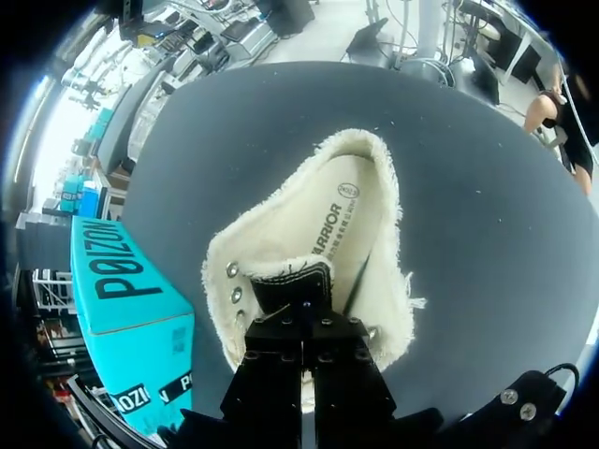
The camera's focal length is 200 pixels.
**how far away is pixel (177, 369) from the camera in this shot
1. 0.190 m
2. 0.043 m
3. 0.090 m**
1. 0.190 m

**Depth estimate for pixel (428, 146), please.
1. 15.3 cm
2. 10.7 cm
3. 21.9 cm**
1. 15.3 cm

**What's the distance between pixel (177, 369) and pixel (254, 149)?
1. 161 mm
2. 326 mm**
2. 326 mm

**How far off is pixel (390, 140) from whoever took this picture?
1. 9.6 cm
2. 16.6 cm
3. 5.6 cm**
2. 16.6 cm

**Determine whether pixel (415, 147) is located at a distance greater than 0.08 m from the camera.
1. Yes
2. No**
1. Yes

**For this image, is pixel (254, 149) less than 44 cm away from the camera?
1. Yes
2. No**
1. Yes

